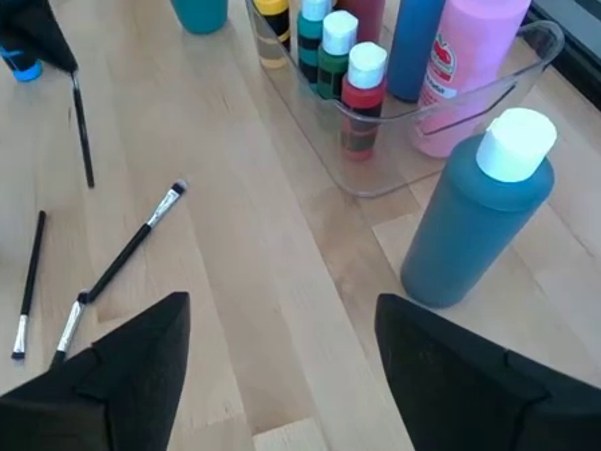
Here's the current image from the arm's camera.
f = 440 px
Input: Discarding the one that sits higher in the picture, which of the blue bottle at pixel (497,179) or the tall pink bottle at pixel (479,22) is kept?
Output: the blue bottle
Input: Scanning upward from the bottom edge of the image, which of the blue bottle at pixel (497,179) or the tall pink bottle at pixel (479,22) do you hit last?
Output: the tall pink bottle
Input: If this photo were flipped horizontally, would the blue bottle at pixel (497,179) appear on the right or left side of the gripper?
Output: left
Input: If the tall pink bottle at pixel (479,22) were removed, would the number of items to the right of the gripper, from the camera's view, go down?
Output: yes
